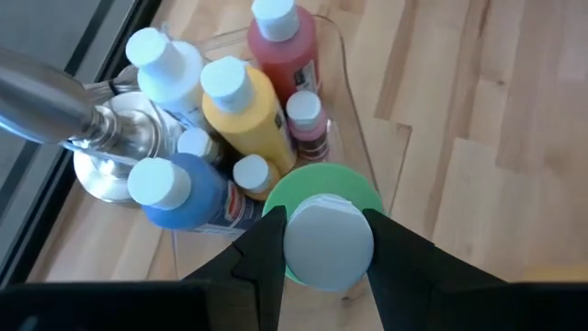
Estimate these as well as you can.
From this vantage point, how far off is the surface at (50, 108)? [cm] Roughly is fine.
21 cm

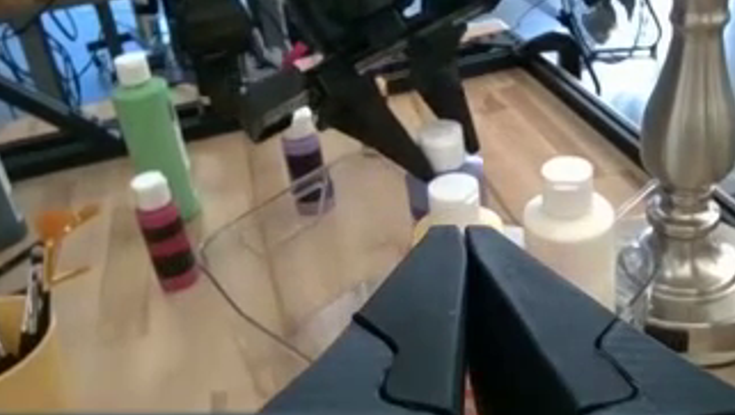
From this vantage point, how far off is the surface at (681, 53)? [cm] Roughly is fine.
42 cm

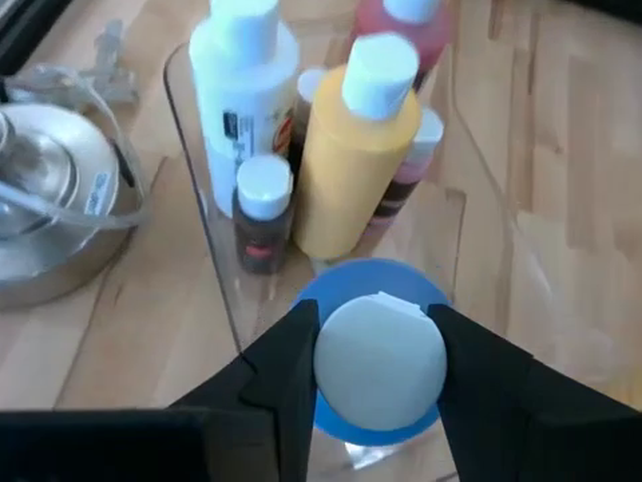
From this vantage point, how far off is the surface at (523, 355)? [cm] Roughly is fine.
7 cm

